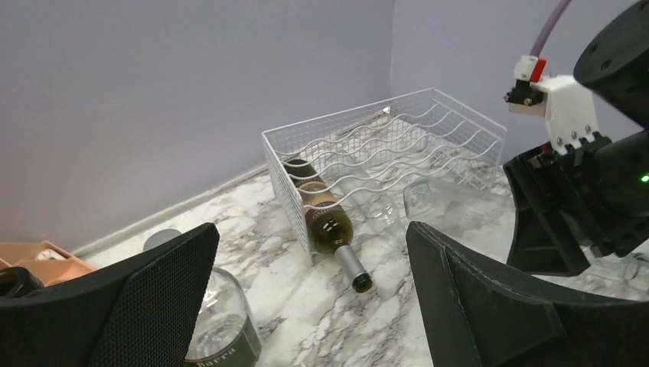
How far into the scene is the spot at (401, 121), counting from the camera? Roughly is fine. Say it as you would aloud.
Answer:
eighty-nine centimetres
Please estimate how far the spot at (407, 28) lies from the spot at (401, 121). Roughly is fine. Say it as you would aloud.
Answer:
twenty-three centimetres
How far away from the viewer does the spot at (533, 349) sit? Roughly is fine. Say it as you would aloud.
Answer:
six centimetres
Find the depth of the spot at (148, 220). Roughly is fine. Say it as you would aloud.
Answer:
sixty-five centimetres
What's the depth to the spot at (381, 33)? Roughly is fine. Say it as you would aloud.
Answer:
eighty-two centimetres
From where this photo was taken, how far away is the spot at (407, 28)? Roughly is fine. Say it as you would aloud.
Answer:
eighty-one centimetres
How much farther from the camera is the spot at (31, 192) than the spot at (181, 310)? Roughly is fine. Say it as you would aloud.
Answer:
forty-one centimetres
